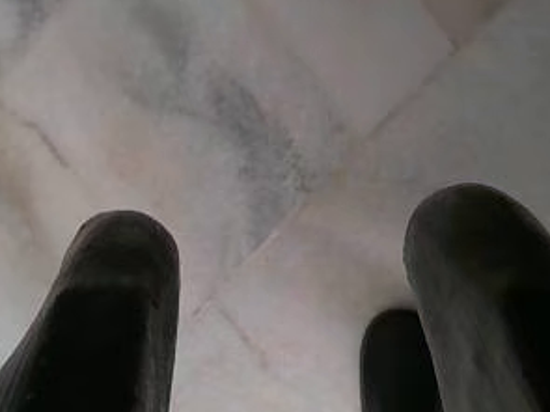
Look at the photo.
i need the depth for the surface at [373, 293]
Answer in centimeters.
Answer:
66.5
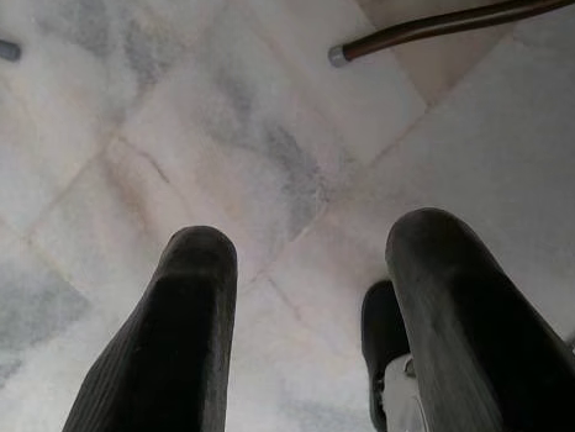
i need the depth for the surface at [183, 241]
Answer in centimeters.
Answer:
9.6
